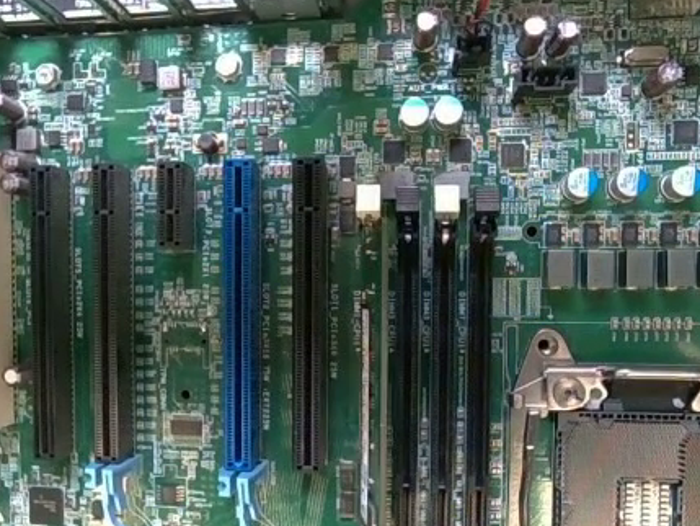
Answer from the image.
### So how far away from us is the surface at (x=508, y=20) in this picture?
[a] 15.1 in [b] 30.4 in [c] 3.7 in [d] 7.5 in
d

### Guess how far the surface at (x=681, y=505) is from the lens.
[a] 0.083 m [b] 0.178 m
b

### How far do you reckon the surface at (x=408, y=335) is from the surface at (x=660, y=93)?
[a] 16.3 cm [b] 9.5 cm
b

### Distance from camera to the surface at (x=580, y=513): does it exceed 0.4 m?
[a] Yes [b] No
b

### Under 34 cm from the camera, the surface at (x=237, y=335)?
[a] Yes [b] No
a

